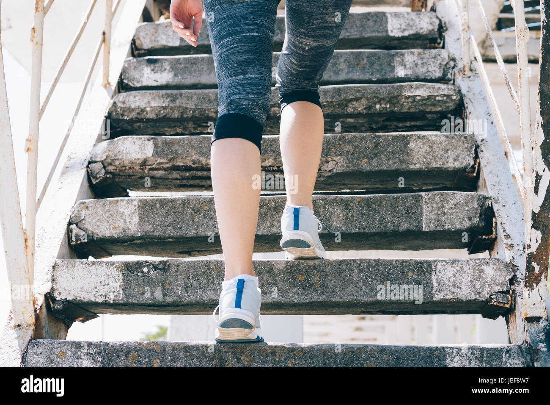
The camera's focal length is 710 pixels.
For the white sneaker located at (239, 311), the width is 0.09 m.
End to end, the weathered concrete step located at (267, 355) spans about 1.06 m.
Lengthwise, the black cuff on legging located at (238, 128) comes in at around 0.09 m.
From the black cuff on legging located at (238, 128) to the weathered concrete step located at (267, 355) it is 0.48 m.
